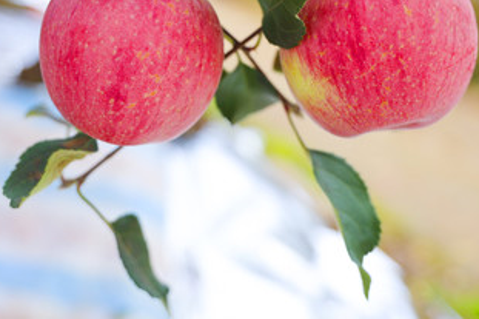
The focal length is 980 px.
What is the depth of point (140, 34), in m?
0.428
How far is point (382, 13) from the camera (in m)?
0.443
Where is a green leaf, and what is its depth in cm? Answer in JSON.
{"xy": [348, 207], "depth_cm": 44.0}
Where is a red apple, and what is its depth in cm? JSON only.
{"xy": [384, 43], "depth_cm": 44.2}
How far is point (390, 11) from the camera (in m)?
0.444
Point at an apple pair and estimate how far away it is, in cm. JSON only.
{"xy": [333, 70], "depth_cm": 44.7}
